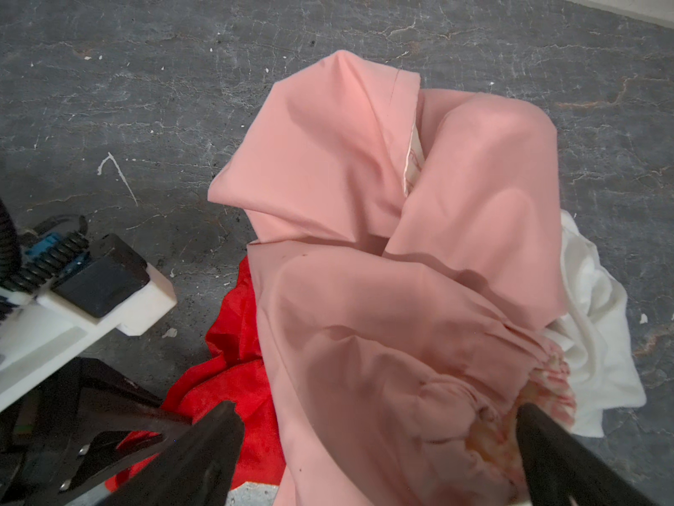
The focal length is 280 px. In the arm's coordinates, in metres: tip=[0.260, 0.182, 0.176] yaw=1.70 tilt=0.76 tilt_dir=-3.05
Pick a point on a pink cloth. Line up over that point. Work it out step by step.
Pink cloth: pixel (410, 292)
Going straight down, the gripper lands at: (367, 370)
Gap right in the picture ≈ 0.021 m
Gap up in the picture ≈ 0.046 m
Picture right, in the arm's axes = (cos(yaw), sin(yaw)) = (cos(1.70), sin(1.70)) = (-0.129, 0.992)
Picture up, in the arm's axes = (-sin(yaw), cos(yaw)) = (-0.992, -0.129)
Move = gap right × picture right + gap up × picture up = 0.021 × (-0.129, 0.992) + 0.046 × (-0.992, -0.129) = (-0.048, 0.015) m
Target = tip + move = (0.260, 0.182) + (-0.048, 0.015) = (0.212, 0.197) m
Length of the move = √((-0.048)² + 0.015²) = 0.050 m
Already lined up (within 0.02 m)? 0.050 ≥ 0.02, so no
